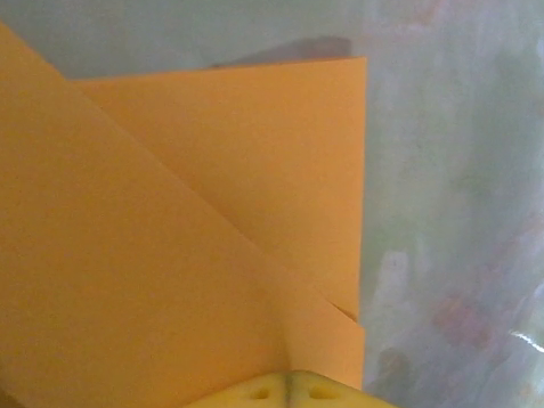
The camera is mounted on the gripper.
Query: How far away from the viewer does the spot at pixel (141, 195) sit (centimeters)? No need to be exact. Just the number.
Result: 6
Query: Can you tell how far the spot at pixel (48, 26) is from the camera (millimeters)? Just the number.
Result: 51
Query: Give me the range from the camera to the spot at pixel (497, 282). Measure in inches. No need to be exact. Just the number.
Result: 6
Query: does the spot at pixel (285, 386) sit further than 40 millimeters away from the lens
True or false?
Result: true
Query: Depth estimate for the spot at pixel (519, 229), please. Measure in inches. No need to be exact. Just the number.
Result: 6
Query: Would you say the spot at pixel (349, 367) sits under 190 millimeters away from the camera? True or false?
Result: true
